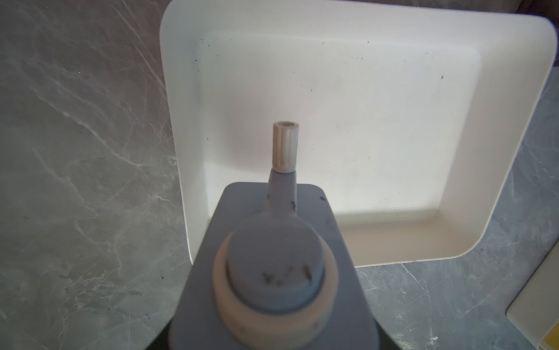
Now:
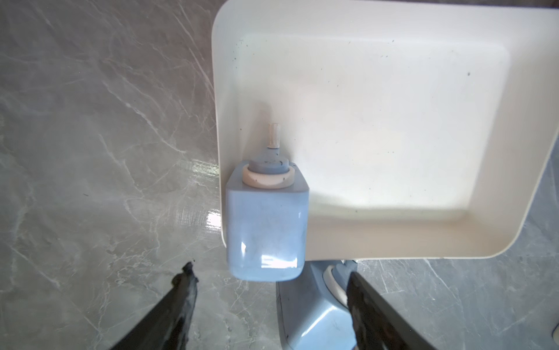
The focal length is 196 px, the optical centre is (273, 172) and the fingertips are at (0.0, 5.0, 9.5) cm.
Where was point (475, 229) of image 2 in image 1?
[444, 229]
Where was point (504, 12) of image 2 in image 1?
[476, 18]
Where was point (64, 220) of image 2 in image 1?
[4, 248]
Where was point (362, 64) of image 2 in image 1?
[336, 67]
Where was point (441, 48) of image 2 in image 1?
[416, 50]
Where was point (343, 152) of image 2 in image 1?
[319, 159]
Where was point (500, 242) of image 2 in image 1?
[467, 242]
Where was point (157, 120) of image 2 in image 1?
[104, 130]
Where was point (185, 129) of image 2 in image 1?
[139, 139]
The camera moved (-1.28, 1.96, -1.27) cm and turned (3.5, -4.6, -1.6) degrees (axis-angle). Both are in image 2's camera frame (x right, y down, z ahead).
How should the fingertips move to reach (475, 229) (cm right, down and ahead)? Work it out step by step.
Same point in image 1: (444, 229)
Lens distortion: small
Corrected for the turn = (444, 229) rotated by (-3.5, 4.6, 1.6) degrees = (476, 253)
Shift in y = 253 − 229 = 24 px
Pixels from centre = 253 − 172 = 81 px
Depth = (focal length × move down − pixels from centre × move ahead) / shift = (196 × 1.96 − 81 × (-1.27)) / 24 = (384.16 − (-102.87)) / 24 = 487.03 / 24 = 20.3 cm
Right of the camera ≈ 20.9 cm
Down from the camera ≈ 5.5 cm
From the fingertips = (right, down, depth) − fingertips = (20.9, 5.5, 20.3) − (0.0, 5.0, 9.5) = (20.9, 0.5, 10.8) cm
Would the fingertips close on that exact spot? no
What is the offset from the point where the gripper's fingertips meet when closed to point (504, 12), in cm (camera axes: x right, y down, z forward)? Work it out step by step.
Same point in image 1: (476, 18)
Lens distortion: small, but non-square pixels can throw off triangulation
Depth ≈ 13.1 cm
Right of the camera ≈ 15.4 cm
Down from the camera ≈ -10.0 cm
From the fingertips = (right, down, depth) − fingertips = (15.4, -10.0, 13.1) − (0.0, 5.0, 9.5) = (15.4, -15.0, 3.6) cm
Would the fingertips close on that exact spot? no
